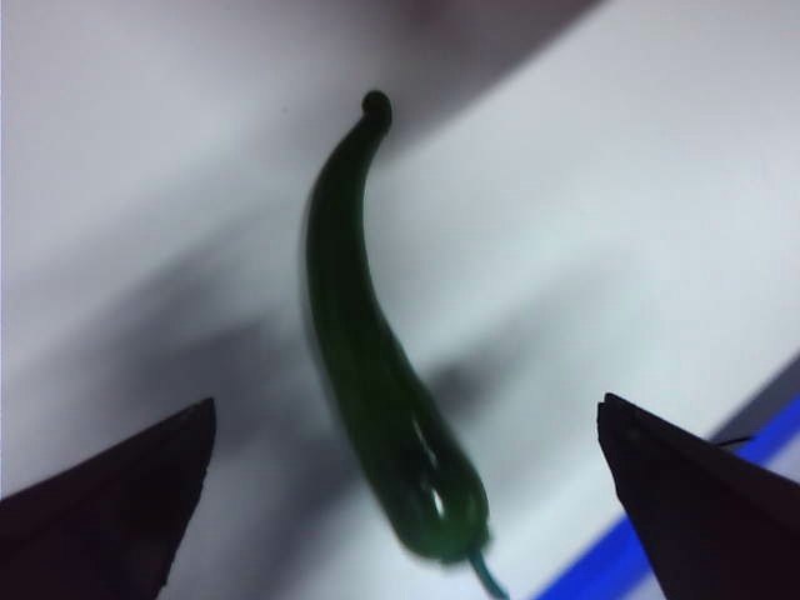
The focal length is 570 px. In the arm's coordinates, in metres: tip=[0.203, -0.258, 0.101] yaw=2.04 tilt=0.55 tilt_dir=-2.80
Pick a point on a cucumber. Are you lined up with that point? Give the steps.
Cucumber: pixel (376, 363)
Spot straight below the gripper: (399, 414)
Offset right in the image ≈ -0.008 m
Offset up in the image ≈ 0.016 m
Image right, in the arm's axes = (cos(yaw), sin(yaw)) = (cos(2.04), sin(2.04)) = (-0.452, 0.892)
Image up, in the arm's axes = (-sin(yaw), cos(yaw)) = (-0.892, -0.452)
Move = offset right · image right + offset up · image up = -0.008 · (-0.452, 0.892) + 0.016 · (-0.892, -0.452) = (-0.011, -0.014) m
Goal = tip + move = (0.203, -0.258) + (-0.011, -0.014) = (0.192, -0.272) m
Length of the move = √((-0.011)² + (-0.014)²) = 0.018 m
Lined up (within 0.02 m)? 0.018 < 0.02, so yes
